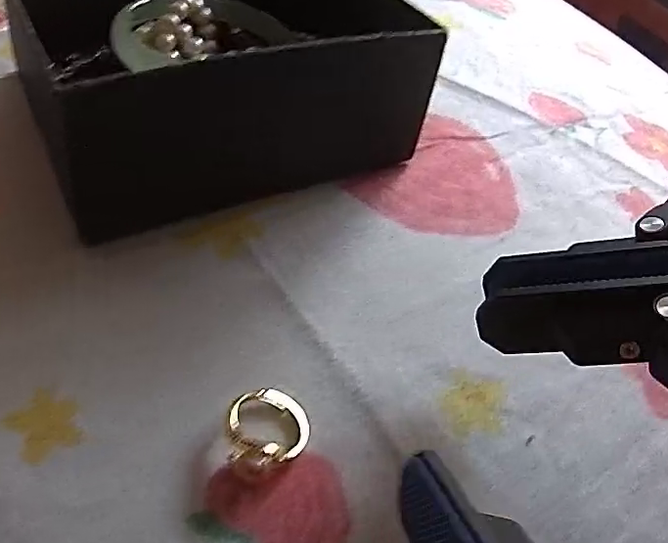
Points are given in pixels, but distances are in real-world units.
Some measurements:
| point (454, 277) / point (513, 206) distance | 5.1 centimeters. |
| point (173, 438) ↔ point (314, 286) distance | 6.3 centimeters. |
| point (177, 141) camera distance | 16.1 centimeters. |
| depth of point (513, 206) | 22.4 centimeters. |
| point (223, 279) observed depth | 17.3 centimeters. |
| further back: point (173, 438) or point (454, 277) | Point (454, 277). |
| closer one (point (314, 286), point (554, 516)) | Point (554, 516). |
